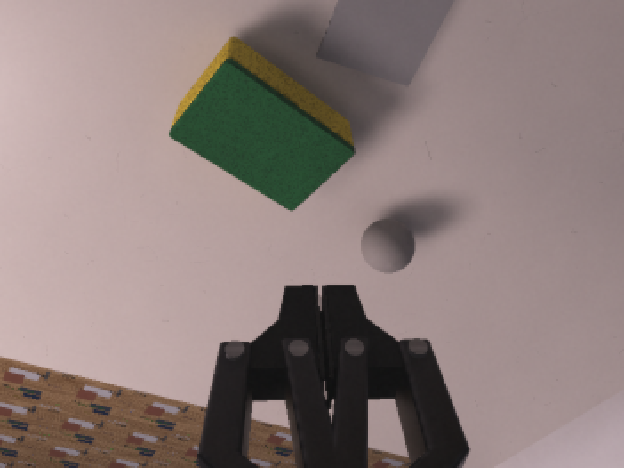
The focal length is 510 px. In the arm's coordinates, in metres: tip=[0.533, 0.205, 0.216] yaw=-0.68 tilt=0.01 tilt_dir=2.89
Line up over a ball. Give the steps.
Ball: at (388, 246)
Spot straight below the gripper: (301, 32)
Gap right in the image ~ 0.062 m
Gap up in the image ~ -0.142 m
Image right, in the arm's axes = (cos(yaw), sin(yaw)) = (cos(-0.68), sin(-0.68)) = (0.778, -0.629)
Image up, in the arm's axes = (-sin(yaw), cos(yaw)) = (0.629, 0.778)
Move = gap right * image right + gap up * image up = 0.062 * (0.778, -0.629) + (-0.142) * (0.629, 0.778) = (-0.041, -0.149) m
New position = tip + move = (0.533, 0.205) + (-0.041, -0.149) = (0.492, 0.056) m
Length of the move = sqrt((-0.041)**2 + (-0.149)**2) = 0.155 m
Lined up already (within 0.02 m)? 0.155 >= 0.02, so no
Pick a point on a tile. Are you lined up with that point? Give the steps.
Tile: at (384, 20)
Spot straight below the gripper: (301, 32)
Gap right in the image ~ 0.047 m
Gap up in the image ~ 0.009 m
Image right, in the arm's axes = (cos(yaw), sin(yaw)) = (cos(-0.68), sin(-0.68)) = (0.778, -0.629)
Image up, in the arm's axes = (-sin(yaw), cos(yaw)) = (0.629, 0.778)
Move = gap right * image right + gap up * image up = 0.047 * (0.778, -0.629) + 0.009 * (0.629, 0.778) = (0.042, -0.023) m
New position = tip + move = (0.533, 0.205) + (0.042, -0.023) = (0.575, 0.182) m
Length of the move = sqrt(0.042**2 + (-0.023)**2) = 0.048 m
Lined up (within 0.02 m)? 0.048 >= 0.02, so no
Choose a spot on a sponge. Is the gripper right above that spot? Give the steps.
Sponge: at (262, 127)
Spot straight below the gripper: (301, 32)
Gap right in the image ~ -0.024 m
Gap up in the image ~ -0.042 m
Image right, in the arm's axes = (cos(yaw), sin(yaw)) = (cos(-0.68), sin(-0.68)) = (0.778, -0.629)
Image up, in the arm's axes = (-sin(yaw), cos(yaw)) = (0.629, 0.778)
Move = gap right * image right + gap up * image up = -0.024 * (0.778, -0.629) + (-0.042) * (0.629, 0.778) = (-0.045, -0.018) m
New position = tip + move = (0.533, 0.205) + (-0.045, -0.018) = (0.488, 0.187) m
Length of the move = sqrt((-0.045)**2 + (-0.018)**2) = 0.048 m
Lined up (within 0.02 m)? 0.048 >= 0.02, so no
